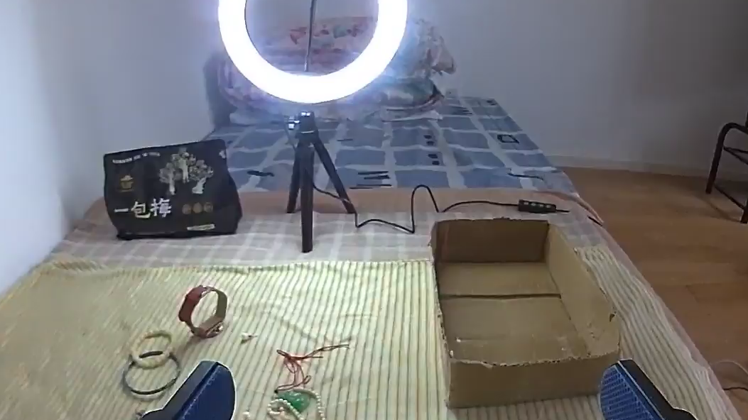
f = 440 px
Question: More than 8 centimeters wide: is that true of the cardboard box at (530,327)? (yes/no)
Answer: Yes

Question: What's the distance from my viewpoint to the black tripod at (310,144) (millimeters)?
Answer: ~629 millimeters

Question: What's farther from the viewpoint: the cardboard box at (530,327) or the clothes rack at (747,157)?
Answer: The clothes rack

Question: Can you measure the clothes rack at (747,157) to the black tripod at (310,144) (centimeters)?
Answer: ~193.7 centimeters

